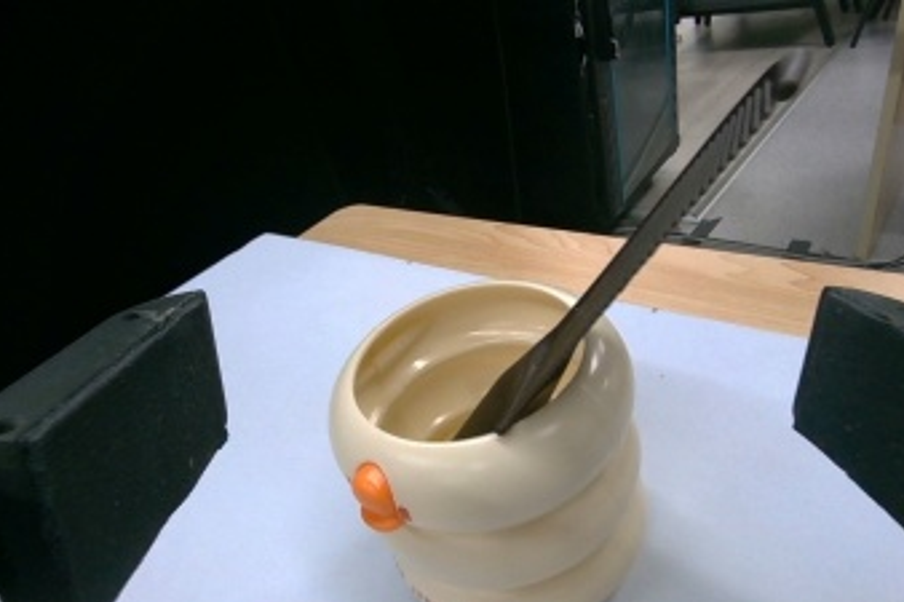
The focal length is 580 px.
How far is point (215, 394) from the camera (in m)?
0.088
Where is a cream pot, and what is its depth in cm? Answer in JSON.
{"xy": [490, 464], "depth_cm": 15.7}
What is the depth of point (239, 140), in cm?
121.7
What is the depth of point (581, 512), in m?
0.180
